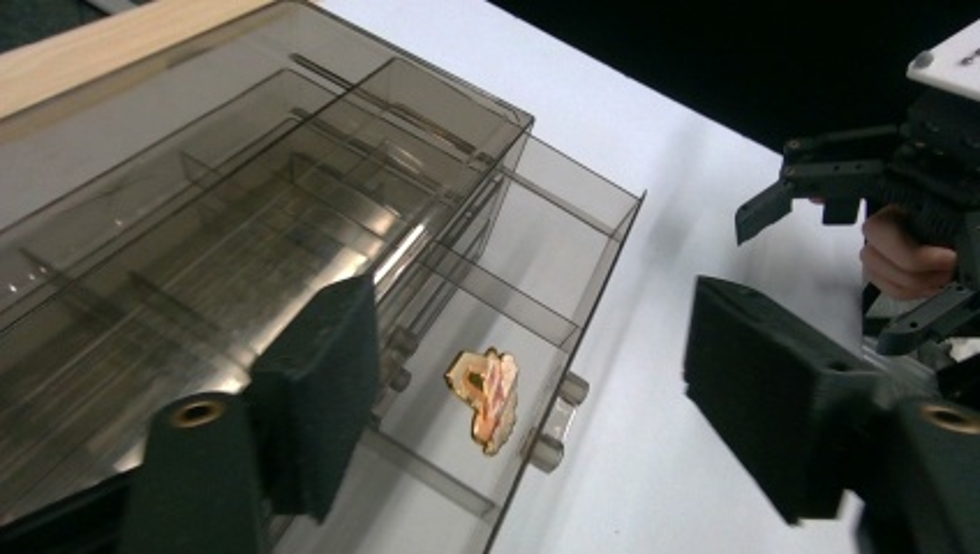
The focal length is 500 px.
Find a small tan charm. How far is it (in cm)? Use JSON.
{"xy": [486, 400], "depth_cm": 16.9}
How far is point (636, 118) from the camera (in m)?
0.44
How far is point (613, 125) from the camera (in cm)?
42.4
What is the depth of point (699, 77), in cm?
59.7
